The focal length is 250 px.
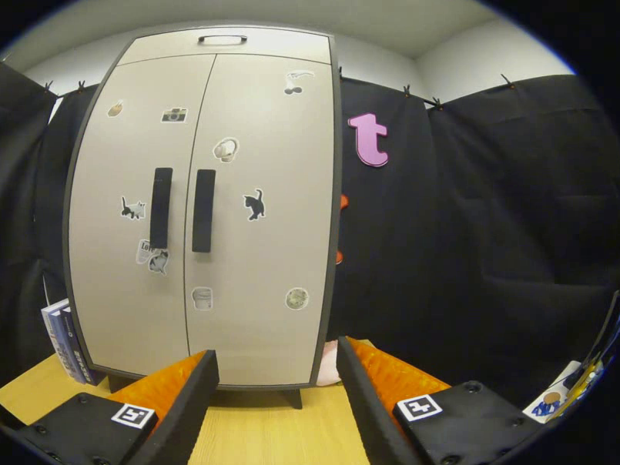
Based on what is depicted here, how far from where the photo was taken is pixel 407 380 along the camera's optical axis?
0.303ft

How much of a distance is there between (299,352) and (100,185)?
555mm

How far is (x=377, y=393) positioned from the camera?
0.085m

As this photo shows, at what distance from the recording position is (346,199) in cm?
101.6

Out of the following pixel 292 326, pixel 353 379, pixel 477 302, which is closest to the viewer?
pixel 353 379

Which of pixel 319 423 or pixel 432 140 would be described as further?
pixel 432 140

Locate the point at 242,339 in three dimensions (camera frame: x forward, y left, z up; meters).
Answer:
(0.428, 0.127, -0.238)

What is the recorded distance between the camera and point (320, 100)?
435 mm

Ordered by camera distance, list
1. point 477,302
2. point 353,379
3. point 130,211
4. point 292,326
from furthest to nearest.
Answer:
point 477,302
point 292,326
point 130,211
point 353,379

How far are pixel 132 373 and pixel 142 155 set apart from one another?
1.774 feet

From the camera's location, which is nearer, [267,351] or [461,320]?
[267,351]

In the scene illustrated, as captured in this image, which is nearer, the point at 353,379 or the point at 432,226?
the point at 353,379

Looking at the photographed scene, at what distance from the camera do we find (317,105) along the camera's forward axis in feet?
1.424

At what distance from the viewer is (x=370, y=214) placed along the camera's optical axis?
106.0 cm

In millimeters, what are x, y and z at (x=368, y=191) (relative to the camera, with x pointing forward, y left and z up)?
(1052, -260, 205)

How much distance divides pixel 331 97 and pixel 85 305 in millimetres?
714

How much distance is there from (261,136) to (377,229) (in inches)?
31.13

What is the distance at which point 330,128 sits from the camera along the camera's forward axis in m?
0.442

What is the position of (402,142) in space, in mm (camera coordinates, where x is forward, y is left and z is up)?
(1091, -470, 505)

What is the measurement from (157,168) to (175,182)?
0.051 m

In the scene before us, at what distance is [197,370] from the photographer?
105 mm

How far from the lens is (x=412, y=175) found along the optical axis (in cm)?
104.4

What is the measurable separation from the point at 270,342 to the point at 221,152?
425mm
